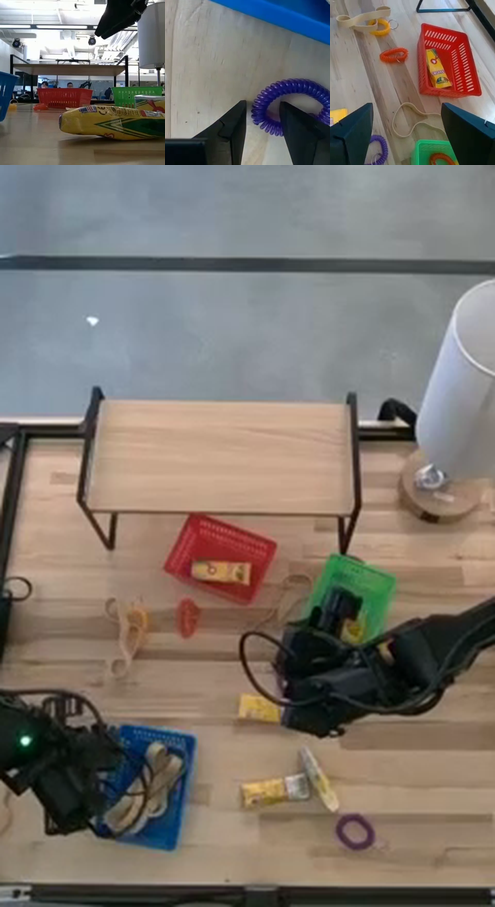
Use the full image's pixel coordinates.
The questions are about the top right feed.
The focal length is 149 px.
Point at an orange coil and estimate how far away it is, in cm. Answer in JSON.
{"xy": [394, 55], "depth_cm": 32.4}
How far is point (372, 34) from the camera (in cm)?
33.7
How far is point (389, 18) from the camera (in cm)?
37.4
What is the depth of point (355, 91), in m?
0.270
